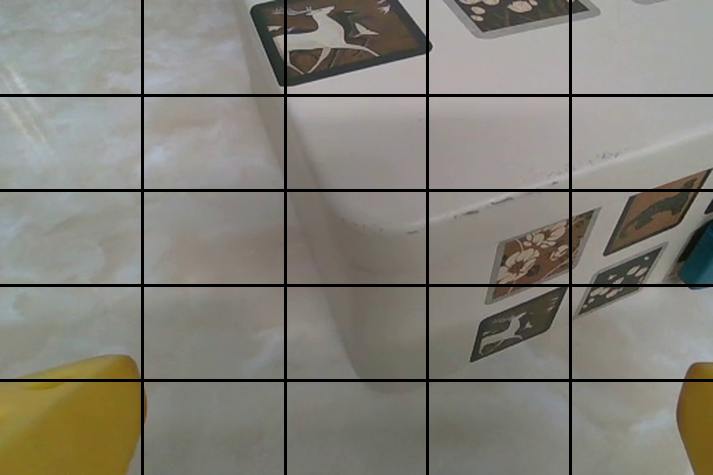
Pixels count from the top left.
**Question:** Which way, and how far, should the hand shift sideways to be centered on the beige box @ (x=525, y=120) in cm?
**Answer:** 2.5 centimeters right.

